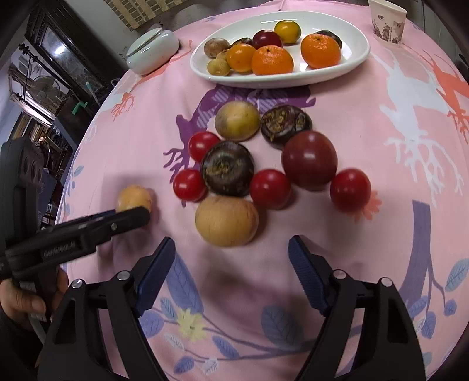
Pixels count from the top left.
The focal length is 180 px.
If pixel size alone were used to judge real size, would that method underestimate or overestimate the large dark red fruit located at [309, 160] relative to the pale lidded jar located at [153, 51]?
overestimate
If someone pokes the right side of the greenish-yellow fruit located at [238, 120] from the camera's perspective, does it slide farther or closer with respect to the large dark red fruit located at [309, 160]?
farther
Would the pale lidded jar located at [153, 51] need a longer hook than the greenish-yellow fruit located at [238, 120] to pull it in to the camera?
yes
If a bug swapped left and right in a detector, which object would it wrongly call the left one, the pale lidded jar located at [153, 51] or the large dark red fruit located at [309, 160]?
the large dark red fruit
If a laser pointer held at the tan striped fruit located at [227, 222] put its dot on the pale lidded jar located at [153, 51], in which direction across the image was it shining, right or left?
left
